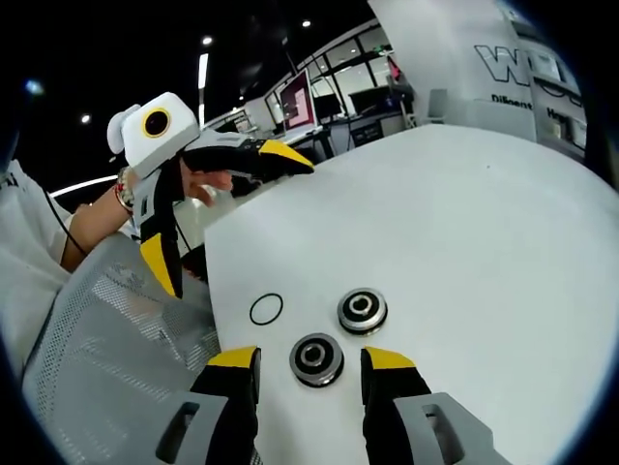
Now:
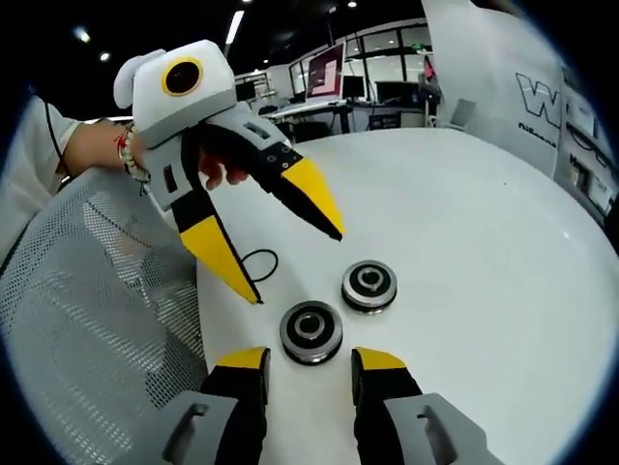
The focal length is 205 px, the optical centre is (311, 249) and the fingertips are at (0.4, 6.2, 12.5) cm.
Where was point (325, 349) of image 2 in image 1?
[329, 372]
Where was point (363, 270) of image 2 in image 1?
[353, 299]
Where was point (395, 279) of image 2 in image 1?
[383, 300]
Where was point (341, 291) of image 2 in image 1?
[338, 320]
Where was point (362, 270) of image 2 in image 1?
[352, 299]
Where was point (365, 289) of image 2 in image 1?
[357, 315]
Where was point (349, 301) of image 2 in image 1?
[346, 328]
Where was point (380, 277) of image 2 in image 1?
[369, 302]
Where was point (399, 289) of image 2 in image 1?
[390, 306]
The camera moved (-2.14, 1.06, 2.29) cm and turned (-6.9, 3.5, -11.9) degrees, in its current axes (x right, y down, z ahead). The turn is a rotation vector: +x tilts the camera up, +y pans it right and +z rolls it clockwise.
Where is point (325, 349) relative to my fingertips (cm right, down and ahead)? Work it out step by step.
Same point in image 1: (329, 372)
Lens distortion: too large to triangulate
Estimated depth ≈ 11.4 cm
Right of the camera ≈ 0.9 cm
Down from the camera ≈ 6.0 cm
Offset = (right, down, depth) − fingertips = (0.9, 6.0, 11.4) − (0.4, 6.2, 12.5) = (0.5, -0.2, -1.1) cm
Between the fingers? yes
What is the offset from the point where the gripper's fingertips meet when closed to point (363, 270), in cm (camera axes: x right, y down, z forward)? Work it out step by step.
Same point in image 1: (353, 299)
Lens distortion: small
Without the rotation = (353, 299) rotated by (6.9, -3.5, 11.9) degrees = (331, 279)
Parallax in x = 331 − 363 = -32 px
Pixels from centre = 331 − 311 = 20 px
Depth = (focal length × move right − pixels from centre × move ahead) ÷ parallax = (205 × (-2.14) − 20 × 2.29) ÷ (-32) = (-438.7 − 45.8) ÷ (-32) = -484.5 ÷ (-32) = 15.1 cm
Right of the camera = (x − centre x) × depth ÷ focal length = (363 − 311) × 15.1 ÷ 205 = 3.8 cm
Down from the camera = (y − centre y) × depth ÷ focal length = (270 − 249) × 15.1 ÷ 205 = 1.5 cm
Offset = (right, down, depth) − fingertips = (3.8, 1.5, 15.1) − (0.4, 6.2, 12.5) = (3.4, -4.7, 2.6) cm
Between the fingers? no
